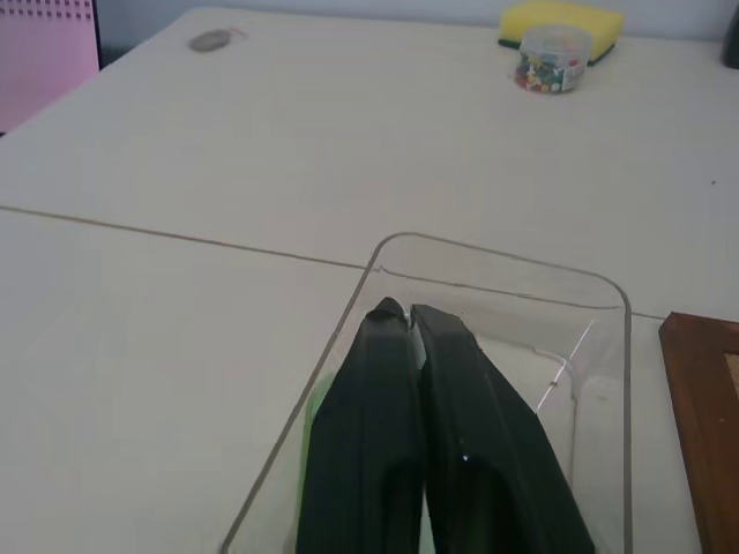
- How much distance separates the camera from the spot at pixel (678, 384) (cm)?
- Approximately 20.2 centimeters.
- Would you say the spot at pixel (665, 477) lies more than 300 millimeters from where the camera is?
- no
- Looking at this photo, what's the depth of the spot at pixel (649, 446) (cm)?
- The depth is 18.9 centimeters.
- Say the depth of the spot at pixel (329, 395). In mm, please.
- Somewhere near 70 millimeters.
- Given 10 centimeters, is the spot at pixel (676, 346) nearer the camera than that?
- no
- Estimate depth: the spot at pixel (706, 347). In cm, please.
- It's about 21.2 centimeters away.
